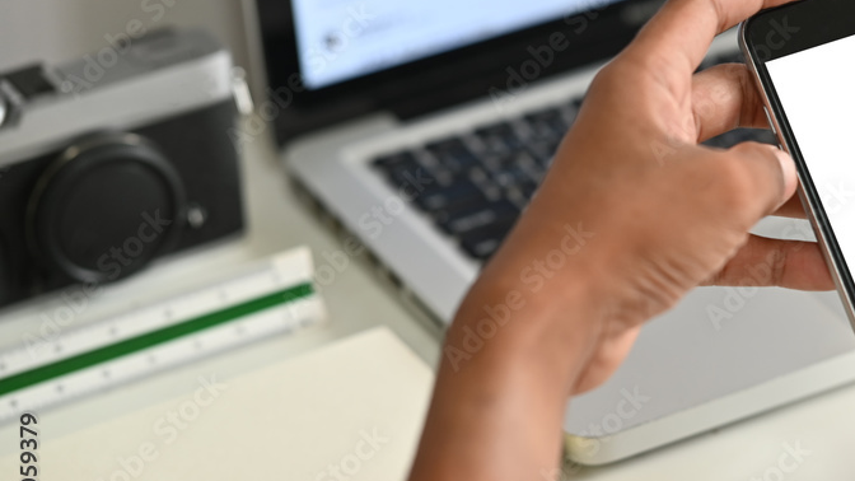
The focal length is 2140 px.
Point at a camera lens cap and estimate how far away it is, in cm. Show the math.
Pixel: (106, 209)
Opposite edges: (33, 252), (174, 168)
Size in pixels = sqrt((174 - 33)^2 + (252 - 168)^2) = 164 px
Physical size: about 5.6 cm
Depth = focal length * physical size / size in pixels = 2140 * 5.6 / 164 = 73.1 cm
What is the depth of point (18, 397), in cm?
69.5
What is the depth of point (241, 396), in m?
0.692
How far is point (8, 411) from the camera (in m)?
0.694
